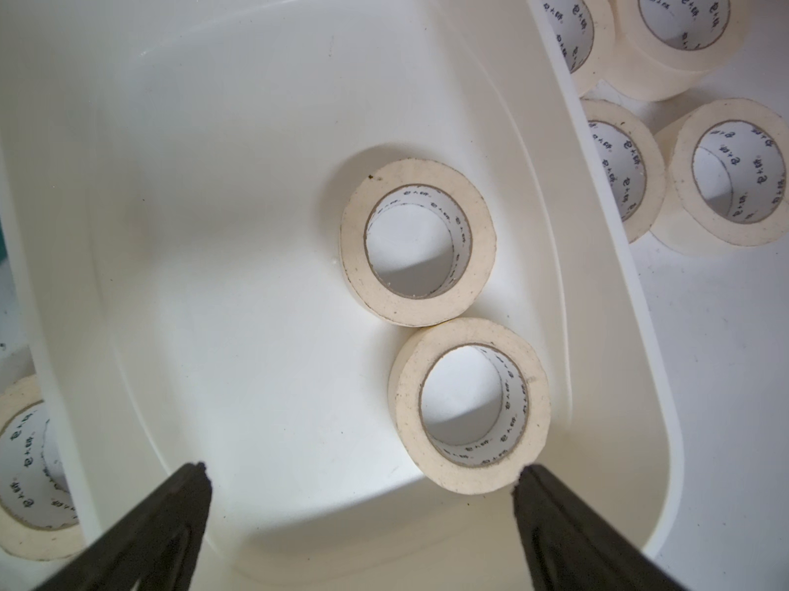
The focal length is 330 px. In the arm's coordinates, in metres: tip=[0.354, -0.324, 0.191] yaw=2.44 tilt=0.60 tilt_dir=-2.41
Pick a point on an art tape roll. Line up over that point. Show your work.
Art tape roll: pixel (18, 501)
Where the gripper would land: (343, 389)
Gap right in the picture ≈ -0.220 m
Gap up in the picture ≈ -0.063 m
Picture right, in the arm's axes = (cos(yaw), sin(yaw)) = (cos(2.44), sin(2.44)) = (-0.764, 0.645)
Picture up, in the arm's axes = (-sin(yaw), cos(yaw)) = (-0.645, -0.764)
Move = gap right × picture right + gap up × picture up = -0.220 × (-0.764, 0.645) + (-0.063) × (-0.645, -0.764) = (0.209, -0.094) m
Goal = tip + move = (0.354, -0.324) + (0.209, -0.094) = (0.563, -0.418) m
Length of the move = √(0.209² + (-0.094)²) = 0.229 m
Already lined up (within 0.02 m)? 0.229 ≥ 0.02, so no
